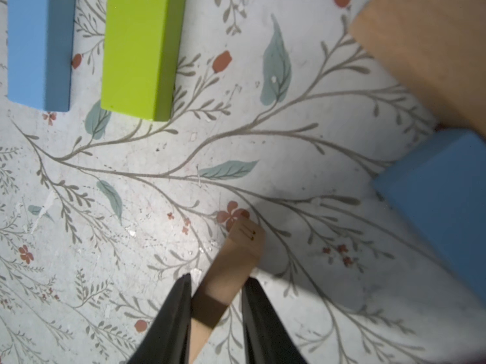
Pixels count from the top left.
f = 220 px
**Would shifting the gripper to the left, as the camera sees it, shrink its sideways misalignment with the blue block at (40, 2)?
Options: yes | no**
yes

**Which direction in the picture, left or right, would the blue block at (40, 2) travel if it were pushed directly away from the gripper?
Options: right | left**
left

